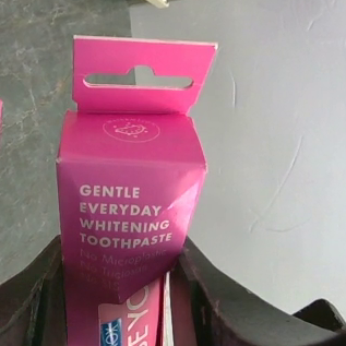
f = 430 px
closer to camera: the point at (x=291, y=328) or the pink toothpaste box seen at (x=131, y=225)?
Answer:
point at (x=291, y=328)
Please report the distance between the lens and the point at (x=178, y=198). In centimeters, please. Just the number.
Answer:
11
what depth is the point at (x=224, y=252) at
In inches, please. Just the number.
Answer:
33
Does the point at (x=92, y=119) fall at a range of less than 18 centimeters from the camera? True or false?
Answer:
true
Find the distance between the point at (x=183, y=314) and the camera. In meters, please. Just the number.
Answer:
0.09
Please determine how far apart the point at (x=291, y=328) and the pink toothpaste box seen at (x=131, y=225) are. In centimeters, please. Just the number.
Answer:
5
